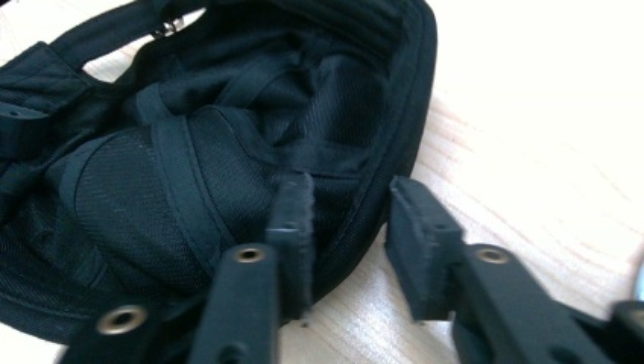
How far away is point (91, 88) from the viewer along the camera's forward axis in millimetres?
152

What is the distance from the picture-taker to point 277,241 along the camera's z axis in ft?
0.241

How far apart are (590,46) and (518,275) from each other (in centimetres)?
14.7

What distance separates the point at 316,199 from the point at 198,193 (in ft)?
0.114

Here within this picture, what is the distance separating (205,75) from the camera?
15.0cm

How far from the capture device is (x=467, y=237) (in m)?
0.120

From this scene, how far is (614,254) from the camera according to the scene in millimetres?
109

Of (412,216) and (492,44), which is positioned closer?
(412,216)

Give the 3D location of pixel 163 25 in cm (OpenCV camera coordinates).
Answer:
(-8.4, -8.3, 17.4)

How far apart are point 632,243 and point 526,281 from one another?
3.18 inches

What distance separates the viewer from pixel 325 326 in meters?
0.115

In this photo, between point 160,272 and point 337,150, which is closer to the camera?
point 160,272

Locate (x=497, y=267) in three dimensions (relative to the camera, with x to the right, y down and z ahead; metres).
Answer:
(0.035, 0.017, 0.066)

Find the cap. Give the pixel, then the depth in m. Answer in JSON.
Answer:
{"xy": [167, 173], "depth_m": 0.101}

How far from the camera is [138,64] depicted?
17.5 centimetres

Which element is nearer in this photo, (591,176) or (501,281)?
(501,281)

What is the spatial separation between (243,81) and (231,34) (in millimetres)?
51

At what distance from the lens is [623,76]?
0.460 ft
